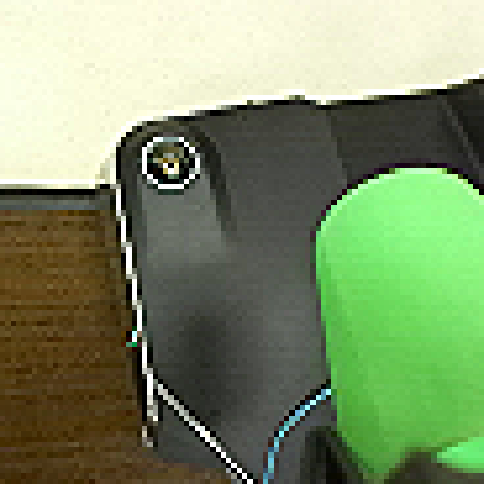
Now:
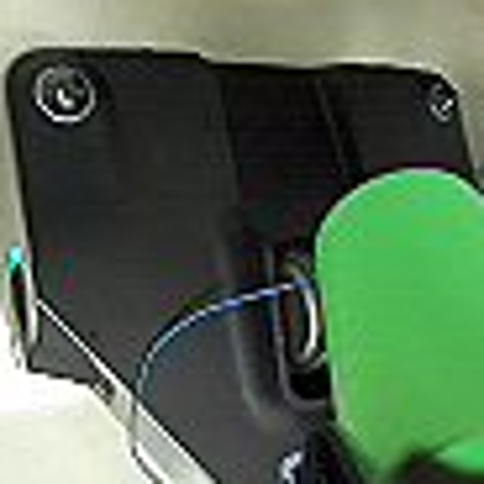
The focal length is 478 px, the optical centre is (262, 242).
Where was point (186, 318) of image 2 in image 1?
[314, 397]
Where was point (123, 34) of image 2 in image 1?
[235, 94]
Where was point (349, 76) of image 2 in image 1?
out of view
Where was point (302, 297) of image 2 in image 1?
hidden
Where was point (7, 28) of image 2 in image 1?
[130, 110]
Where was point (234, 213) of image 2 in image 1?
hidden
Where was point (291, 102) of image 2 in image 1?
[418, 130]
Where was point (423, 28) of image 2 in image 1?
out of view
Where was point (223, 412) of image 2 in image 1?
out of view
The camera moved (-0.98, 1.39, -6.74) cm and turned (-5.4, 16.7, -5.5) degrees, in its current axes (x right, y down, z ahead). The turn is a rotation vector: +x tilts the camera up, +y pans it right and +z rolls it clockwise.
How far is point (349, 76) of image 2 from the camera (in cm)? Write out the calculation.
Same point in image 1: out of view, so can't triangulate
Estimated depth ≈ 66.0 cm
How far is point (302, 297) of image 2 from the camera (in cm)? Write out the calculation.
Same point in image 1: hidden, so can't triangulate
Estimated depth ≈ 47.3 cm
